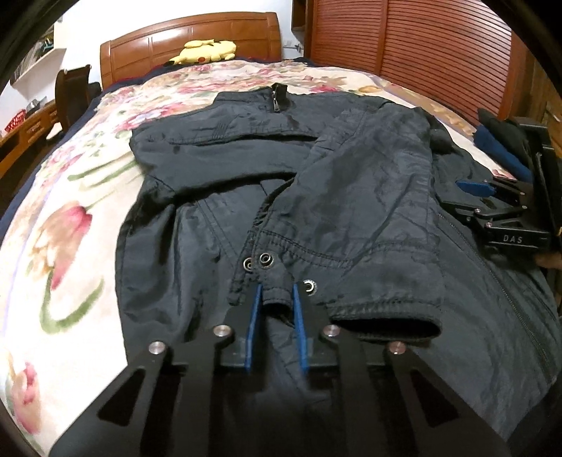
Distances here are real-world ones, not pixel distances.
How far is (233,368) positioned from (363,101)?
481 mm

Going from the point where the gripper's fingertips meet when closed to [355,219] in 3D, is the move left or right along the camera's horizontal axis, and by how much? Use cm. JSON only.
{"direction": "right", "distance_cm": 5.5}

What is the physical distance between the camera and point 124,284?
0.114 meters

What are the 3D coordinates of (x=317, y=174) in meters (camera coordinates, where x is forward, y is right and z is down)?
(0.166, 0.031, -0.048)

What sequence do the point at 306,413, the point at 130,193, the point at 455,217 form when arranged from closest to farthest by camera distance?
the point at 306,413, the point at 455,217, the point at 130,193

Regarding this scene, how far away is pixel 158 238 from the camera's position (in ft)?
0.458

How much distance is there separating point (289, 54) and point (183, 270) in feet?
6.914

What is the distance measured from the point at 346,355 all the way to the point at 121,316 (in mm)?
124

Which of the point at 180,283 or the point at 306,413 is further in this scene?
the point at 180,283

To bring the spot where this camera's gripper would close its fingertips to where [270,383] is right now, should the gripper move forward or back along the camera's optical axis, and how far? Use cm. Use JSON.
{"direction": "back", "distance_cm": 4.4}

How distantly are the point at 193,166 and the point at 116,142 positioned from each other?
12.19 inches

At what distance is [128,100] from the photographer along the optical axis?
2.200 ft

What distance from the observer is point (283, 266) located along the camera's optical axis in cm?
12.3

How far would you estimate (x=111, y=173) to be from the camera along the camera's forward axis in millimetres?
237

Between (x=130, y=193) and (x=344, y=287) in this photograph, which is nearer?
(x=344, y=287)

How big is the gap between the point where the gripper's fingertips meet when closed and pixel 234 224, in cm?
5.9

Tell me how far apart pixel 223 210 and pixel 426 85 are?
101.1 cm

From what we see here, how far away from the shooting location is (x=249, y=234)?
0.135 meters

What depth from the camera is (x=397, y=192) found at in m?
0.160

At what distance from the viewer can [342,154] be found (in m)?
0.183

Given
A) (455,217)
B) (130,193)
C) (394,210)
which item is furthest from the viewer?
(130,193)

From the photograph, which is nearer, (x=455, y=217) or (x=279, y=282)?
(x=279, y=282)

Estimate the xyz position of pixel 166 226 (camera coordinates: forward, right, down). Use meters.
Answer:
(0.151, -0.088, -0.005)

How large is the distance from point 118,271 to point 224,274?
0.078 meters

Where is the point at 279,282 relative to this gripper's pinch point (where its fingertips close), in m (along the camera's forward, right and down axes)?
(-0.014, 0.000, -0.008)

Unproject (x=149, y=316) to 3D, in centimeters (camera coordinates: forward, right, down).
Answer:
(10.0, -7.4, 4.7)

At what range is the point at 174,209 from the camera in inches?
6.58
